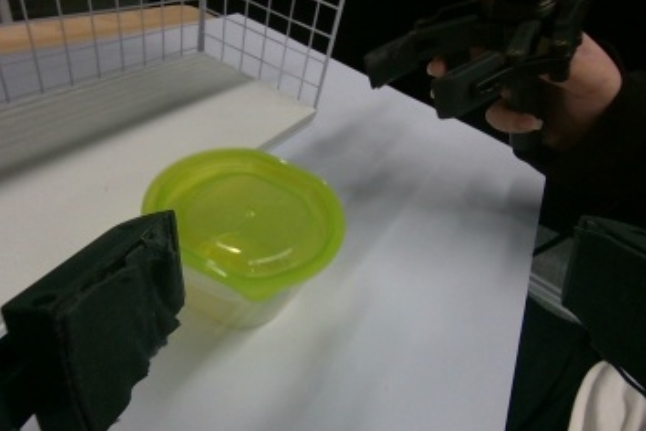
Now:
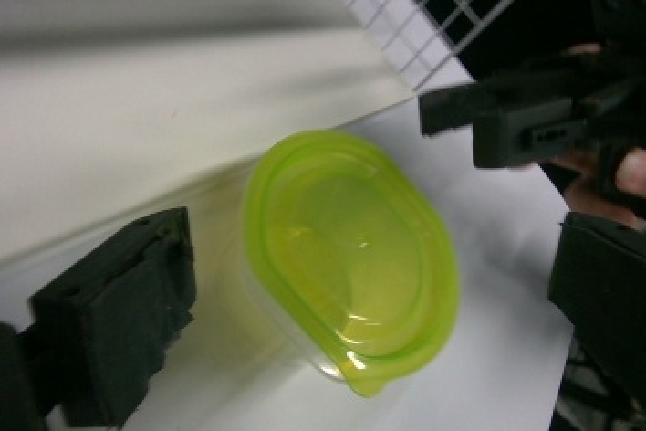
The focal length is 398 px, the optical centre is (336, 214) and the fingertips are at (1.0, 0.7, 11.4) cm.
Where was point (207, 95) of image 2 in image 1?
[131, 168]
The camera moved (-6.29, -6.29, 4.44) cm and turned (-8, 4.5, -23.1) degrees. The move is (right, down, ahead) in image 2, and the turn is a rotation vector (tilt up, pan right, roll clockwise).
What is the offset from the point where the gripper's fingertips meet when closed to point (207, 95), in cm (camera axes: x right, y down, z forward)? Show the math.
Same point in image 1: (131, 168)
Lens distortion: small
Without the rotation = (131, 168) rotated by (8, -4.5, 23.1) degrees = (131, 17)
Parallax in y = 17 − 95 = -78 px
Pixels from centre = 17 − 214 = -197 px
Depth = (focal length × move down − pixels from centre × move ahead) / parallax = (398 × (-6.29) − (-197) × 4.44) / (-78) = (-2503.42 − (-874.68)) / (-78) = -1628.74 / (-78) = 20.9 cm
Right of the camera = (x − centre x) × depth / focal length = (207 − 336) × 20.9 / 398 = -6.8 cm
Down from the camera = (y − centre y) × depth / focal length = (95 − 214) × 20.9 / 398 = -6.2 cm
Offset = (right, down, depth) − fingertips = (-6.8, -6.2, 20.9) − (1.0, 0.7, 11.4) = (-7.8, -6.9, 9.5) cm
Between the fingers? no
